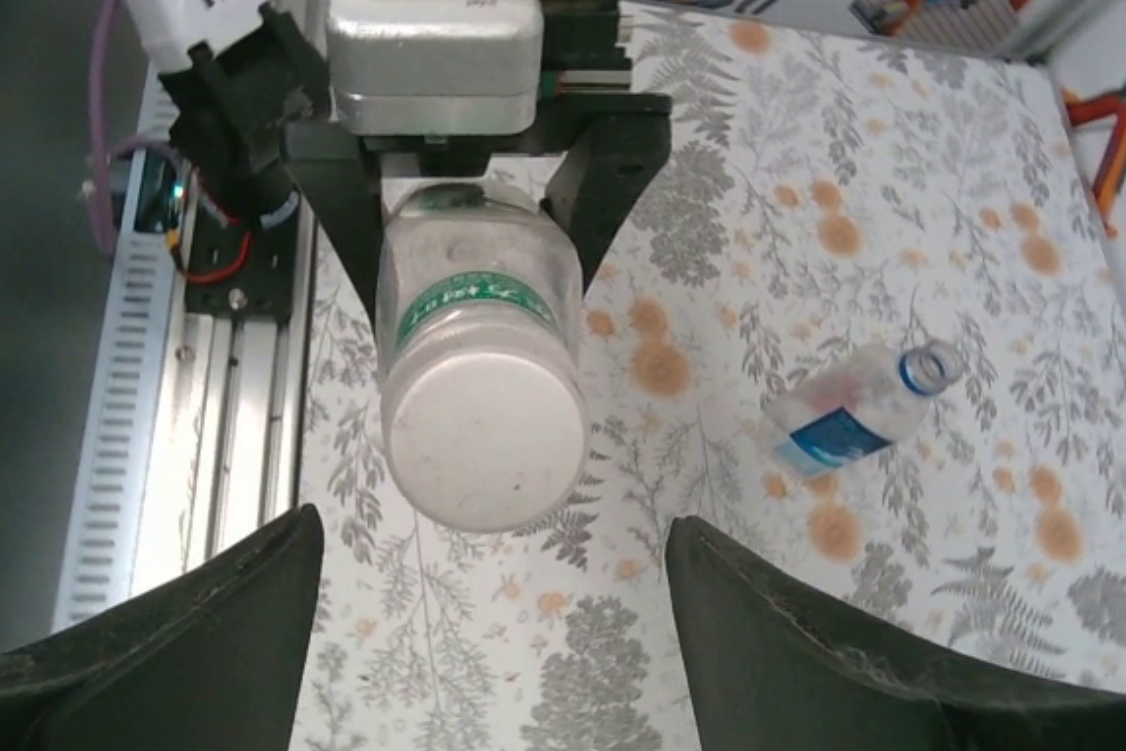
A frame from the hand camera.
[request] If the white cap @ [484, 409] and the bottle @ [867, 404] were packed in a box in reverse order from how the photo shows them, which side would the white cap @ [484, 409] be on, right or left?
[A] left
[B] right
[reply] B
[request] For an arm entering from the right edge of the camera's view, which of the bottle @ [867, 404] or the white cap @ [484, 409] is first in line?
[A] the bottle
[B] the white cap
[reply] A
